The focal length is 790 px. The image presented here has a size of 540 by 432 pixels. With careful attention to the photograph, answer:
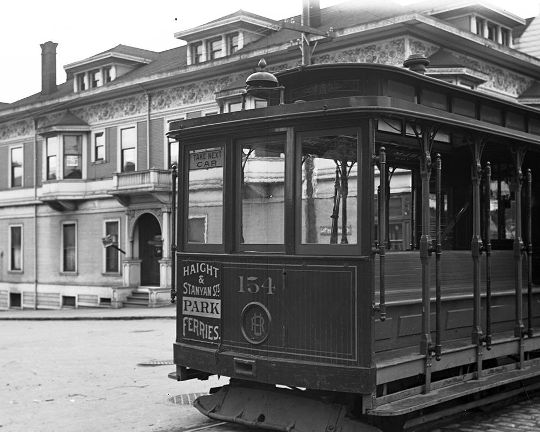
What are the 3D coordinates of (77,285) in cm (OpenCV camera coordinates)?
(-744, 270, 3072)

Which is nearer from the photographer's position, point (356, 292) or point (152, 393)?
point (356, 292)

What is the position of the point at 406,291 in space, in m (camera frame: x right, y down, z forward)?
(1.22, 0.67, 7.10)

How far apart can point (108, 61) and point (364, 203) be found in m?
26.8

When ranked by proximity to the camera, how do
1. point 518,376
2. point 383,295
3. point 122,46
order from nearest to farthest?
1. point 383,295
2. point 518,376
3. point 122,46

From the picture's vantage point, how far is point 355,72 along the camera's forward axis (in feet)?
23.2

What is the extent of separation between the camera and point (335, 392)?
6.61m

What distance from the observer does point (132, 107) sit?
96.1 ft

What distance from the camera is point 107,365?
12.1 meters

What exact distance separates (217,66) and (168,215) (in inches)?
208

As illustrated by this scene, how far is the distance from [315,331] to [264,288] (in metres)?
0.62

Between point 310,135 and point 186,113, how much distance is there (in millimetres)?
21084

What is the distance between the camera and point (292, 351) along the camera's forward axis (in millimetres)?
6625

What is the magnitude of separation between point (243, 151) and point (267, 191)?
0.44 meters

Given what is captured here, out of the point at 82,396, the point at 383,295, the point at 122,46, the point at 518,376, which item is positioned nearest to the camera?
the point at 383,295

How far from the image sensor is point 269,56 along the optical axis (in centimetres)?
2397

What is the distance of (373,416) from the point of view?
21.6 ft

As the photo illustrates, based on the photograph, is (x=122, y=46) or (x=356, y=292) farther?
(x=122, y=46)

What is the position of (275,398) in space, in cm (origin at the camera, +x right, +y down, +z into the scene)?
(5, 158, 685)

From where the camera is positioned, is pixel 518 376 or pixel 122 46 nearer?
pixel 518 376

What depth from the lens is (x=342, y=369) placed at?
6.31 metres

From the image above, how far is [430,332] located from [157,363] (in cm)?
617

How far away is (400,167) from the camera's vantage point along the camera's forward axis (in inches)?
349
